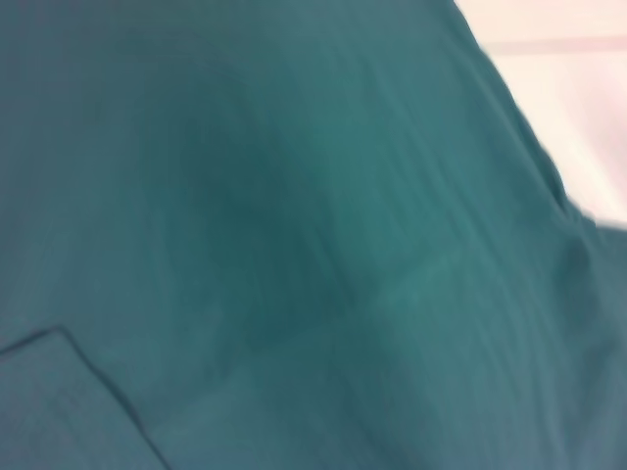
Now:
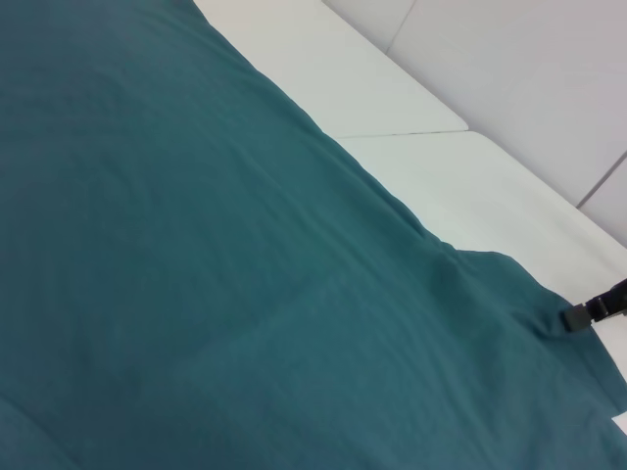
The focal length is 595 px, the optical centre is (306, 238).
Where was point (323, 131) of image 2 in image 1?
[478, 43]
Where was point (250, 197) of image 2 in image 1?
[375, 143]
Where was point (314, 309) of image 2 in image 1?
[417, 299]
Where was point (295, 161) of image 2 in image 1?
[437, 92]
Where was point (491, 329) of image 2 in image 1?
[609, 341]
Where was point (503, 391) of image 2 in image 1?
[600, 417]
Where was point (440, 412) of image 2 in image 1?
[524, 436]
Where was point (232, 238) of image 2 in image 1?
[346, 200]
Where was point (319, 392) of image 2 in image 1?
[402, 401]
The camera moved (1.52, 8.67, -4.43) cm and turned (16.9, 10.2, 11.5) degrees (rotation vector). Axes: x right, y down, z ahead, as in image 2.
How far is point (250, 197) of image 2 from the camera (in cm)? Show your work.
In image 1: (375, 143)
Lens distortion: small
Corrected for the turn = (375, 143) rotated by (-16.9, -10.2, -11.5) degrees = (266, 318)
Parallax in y = 318 − 197 = 121 px
Pixels from centre = 318 − 238 = 80 px
Depth = (focal length × move down − pixels from centre × move ahead) ÷ parallax = (595 × 8.67 − 80 × (-4.43)) ÷ 121 = (5158.65 − (-354.4)) ÷ 121 = 5513.05 ÷ 121 = 45.6 cm
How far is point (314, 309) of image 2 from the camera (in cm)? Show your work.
In image 1: (417, 299)
Lens distortion: small
Corrected for the turn = (417, 299) rotated by (-16.9, -10.2, -11.5) degrees = (343, 469)
Parallax in y = 469 − 309 = 160 px
Pixels from centre = 469 − 238 = 231 px
Depth = (focal length × move down − pixels from centre × move ahead) ÷ parallax = (595 × 8.67 − 231 × (-4.43)) ÷ 160 = (5158.65 − (-1023.33)) ÷ 160 = 6181.98 ÷ 160 = 38.6 cm
